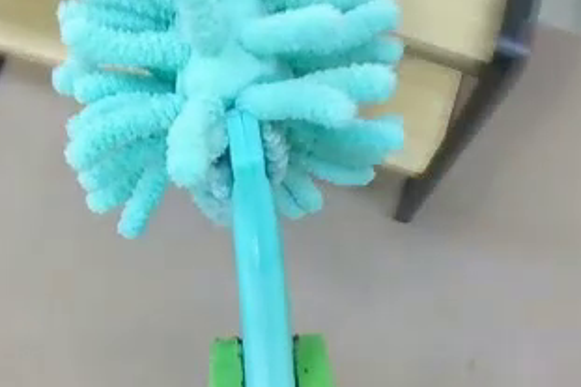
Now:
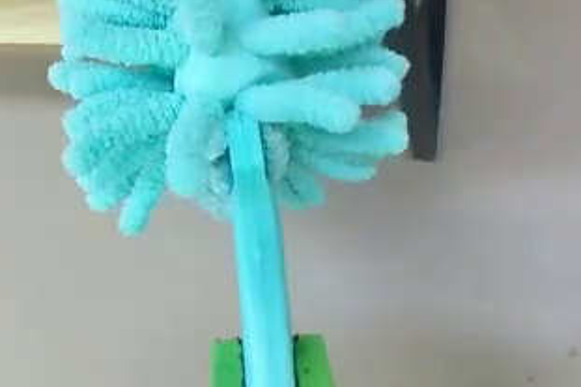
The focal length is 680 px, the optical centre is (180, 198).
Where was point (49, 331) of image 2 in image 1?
[110, 286]
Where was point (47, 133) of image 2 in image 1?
hidden
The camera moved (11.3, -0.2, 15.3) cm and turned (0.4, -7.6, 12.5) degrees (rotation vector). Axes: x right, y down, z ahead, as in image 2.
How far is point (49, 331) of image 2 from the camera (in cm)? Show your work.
In image 1: (110, 286)
Lens distortion: small
Corrected for the turn = (110, 286) rotated by (-0.4, 7.6, -12.5) degrees = (221, 294)
Disparity in x = 221 - 49 = 172 px
Pixels from centre = 221 - 180 = 41 px
Depth = (focal length · move right - pixels from centre · move ahead) / disparity = (680 · 11.3 - 41 · 15.3) / 172 = (7684 - 627.3) / 172 = 7056.7 / 172 = 41.0 cm
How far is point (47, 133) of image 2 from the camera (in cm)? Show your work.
In image 1: hidden, so can't triangulate
Estimated depth ≈ 41.7 cm
